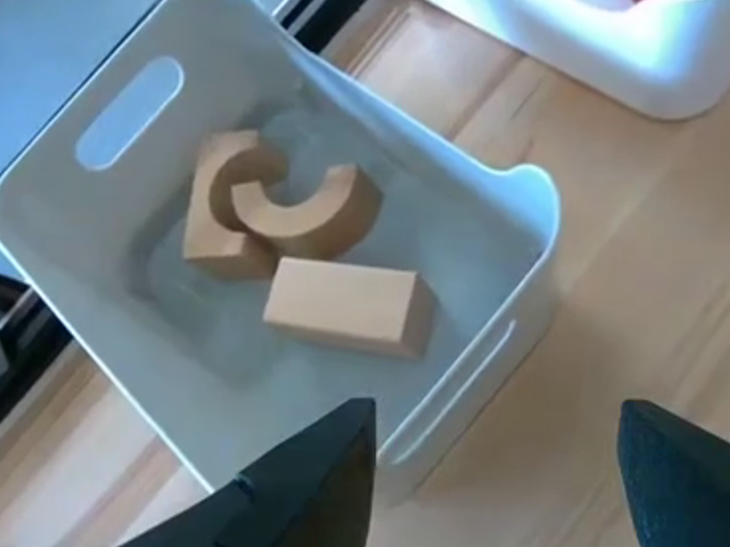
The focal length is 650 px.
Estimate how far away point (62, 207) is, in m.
0.274
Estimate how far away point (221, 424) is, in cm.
26.4
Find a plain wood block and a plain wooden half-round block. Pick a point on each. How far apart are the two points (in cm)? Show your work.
Plain wood block: at (347, 305), depth: about 25.7 cm
Plain wooden half-round block: at (315, 227), depth: about 27.2 cm
Gap across the image: about 3.7 cm
Depth gap = 27.2 - 25.7 = 1.5 cm
Distance = sqrt(gap across the image^2 + depth gap^2) = sqrt(3.7^2 + 1.5^2) = 4.0 cm
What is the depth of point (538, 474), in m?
0.249
